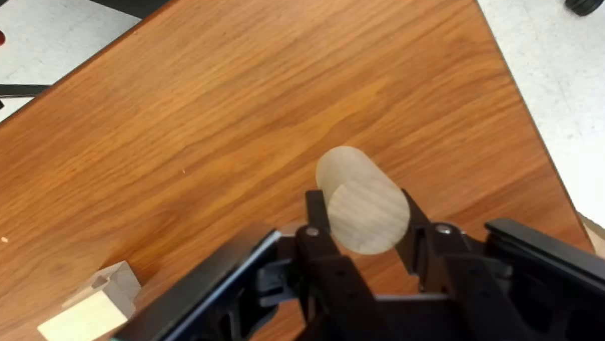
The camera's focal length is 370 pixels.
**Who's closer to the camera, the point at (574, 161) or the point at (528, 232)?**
the point at (528, 232)

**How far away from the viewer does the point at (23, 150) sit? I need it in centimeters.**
28.6 cm

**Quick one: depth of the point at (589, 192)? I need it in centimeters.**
104.6 cm

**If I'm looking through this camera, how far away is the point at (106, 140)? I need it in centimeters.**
28.2 cm

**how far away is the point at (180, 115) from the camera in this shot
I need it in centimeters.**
27.7 cm

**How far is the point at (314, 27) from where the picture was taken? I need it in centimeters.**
26.3 cm

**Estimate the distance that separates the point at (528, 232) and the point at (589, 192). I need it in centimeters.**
118.2 cm

